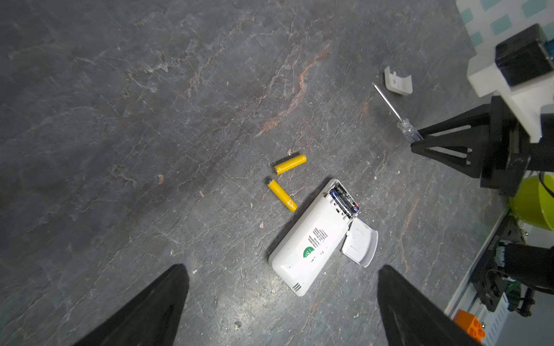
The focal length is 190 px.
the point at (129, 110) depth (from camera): 18.5 centimeters.
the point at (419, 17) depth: 39.6 centimeters.
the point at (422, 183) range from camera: 33.2 centimeters.
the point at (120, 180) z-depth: 17.5 centimeters.
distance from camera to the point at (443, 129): 25.6 centimeters.
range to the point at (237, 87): 22.9 centimeters.
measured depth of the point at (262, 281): 21.2 centimeters.
